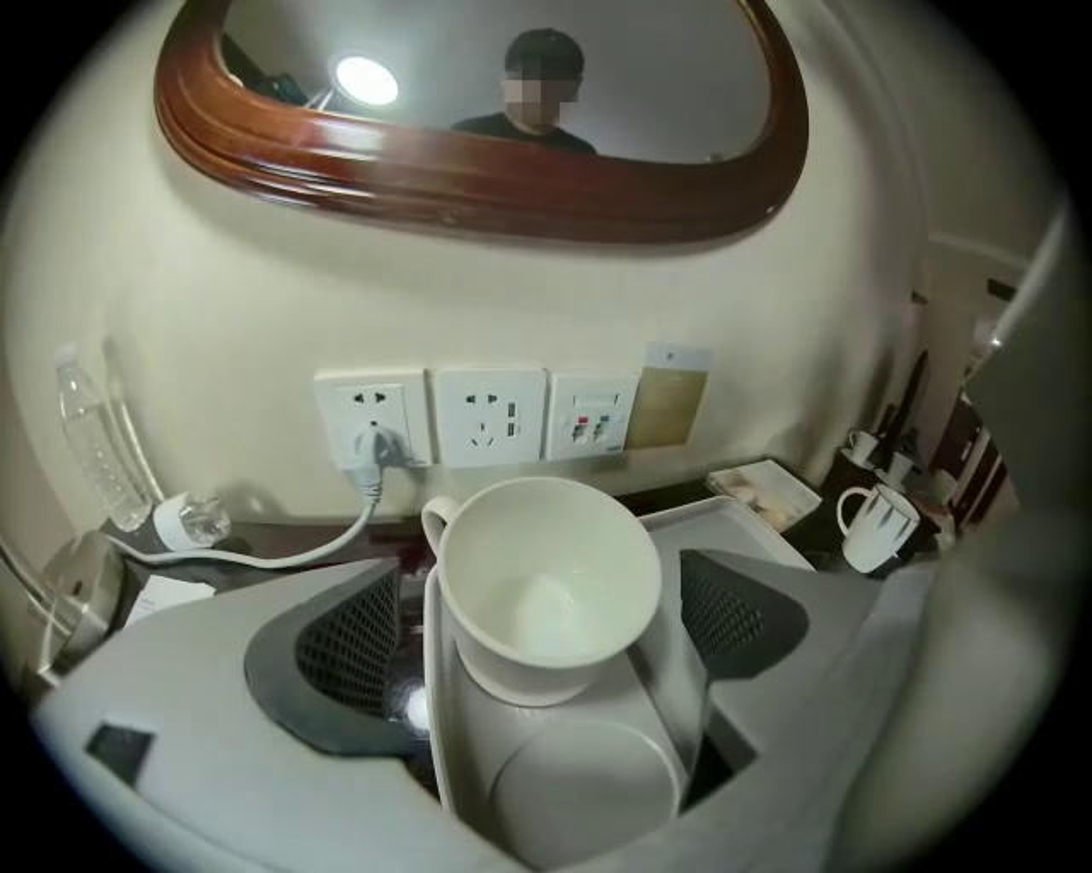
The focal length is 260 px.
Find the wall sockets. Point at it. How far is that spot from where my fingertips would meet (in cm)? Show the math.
Where the fingertips would meet: at (560, 548), depth ≈ 11.0 cm
Wall sockets: at (485, 416), depth ≈ 21.0 cm
Ahead = object depth - fingertip depth = 21.0 - 11.0 = 10.0 cm
Right of the fingertips ≈ -5.6 cm
Down from the fingertips ≈ -6.5 cm
Total distance = sqrt(ahead^2 + right^2 + down^2) = sqrt(10.0^2 + (-5.6)^2 + (-6.5)^2) = 13.2 cm
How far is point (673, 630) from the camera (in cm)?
13.9
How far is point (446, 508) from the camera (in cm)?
10.6
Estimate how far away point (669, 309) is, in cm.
22.3
